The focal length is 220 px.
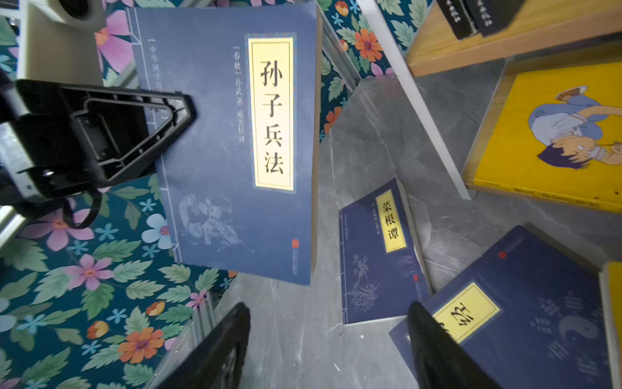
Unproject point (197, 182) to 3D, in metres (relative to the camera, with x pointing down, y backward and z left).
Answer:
(-0.004, -0.172, 0.100)

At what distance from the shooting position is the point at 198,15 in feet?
0.458

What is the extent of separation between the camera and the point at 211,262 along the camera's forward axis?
193 millimetres

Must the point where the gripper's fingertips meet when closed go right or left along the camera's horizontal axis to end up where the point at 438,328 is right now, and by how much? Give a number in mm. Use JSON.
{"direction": "right", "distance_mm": 39}

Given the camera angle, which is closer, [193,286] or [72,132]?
[72,132]

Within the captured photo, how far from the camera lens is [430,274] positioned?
28.2 centimetres

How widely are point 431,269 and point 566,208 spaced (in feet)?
0.499

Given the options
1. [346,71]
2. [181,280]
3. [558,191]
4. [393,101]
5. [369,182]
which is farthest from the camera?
[346,71]

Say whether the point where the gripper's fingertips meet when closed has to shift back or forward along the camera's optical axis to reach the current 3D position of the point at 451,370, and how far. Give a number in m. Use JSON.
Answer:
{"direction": "back", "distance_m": 0.032}

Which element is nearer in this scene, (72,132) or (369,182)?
(72,132)

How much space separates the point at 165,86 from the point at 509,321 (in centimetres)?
34.8

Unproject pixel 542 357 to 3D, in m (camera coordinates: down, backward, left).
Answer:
(0.137, -0.188, -0.186)

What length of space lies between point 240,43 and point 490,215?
12.37 inches

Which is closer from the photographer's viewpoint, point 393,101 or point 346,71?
point 393,101

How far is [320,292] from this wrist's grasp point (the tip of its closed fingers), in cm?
30.3

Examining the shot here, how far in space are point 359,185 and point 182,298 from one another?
546 mm

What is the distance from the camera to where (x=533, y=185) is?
0.719 ft

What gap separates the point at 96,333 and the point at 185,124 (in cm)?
63.1

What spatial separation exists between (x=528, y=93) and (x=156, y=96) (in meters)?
0.373

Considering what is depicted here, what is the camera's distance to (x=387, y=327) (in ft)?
0.929

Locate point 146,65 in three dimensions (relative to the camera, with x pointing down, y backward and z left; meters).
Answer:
(-0.080, -0.153, 0.126)

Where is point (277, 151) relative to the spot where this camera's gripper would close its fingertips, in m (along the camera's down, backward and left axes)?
(-0.074, -0.059, 0.032)

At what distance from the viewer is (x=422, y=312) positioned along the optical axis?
82mm

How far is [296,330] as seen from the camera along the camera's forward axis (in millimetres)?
369

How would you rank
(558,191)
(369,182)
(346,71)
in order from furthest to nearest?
(346,71) > (369,182) > (558,191)

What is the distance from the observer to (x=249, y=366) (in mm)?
393

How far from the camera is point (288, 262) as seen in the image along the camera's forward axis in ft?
0.579
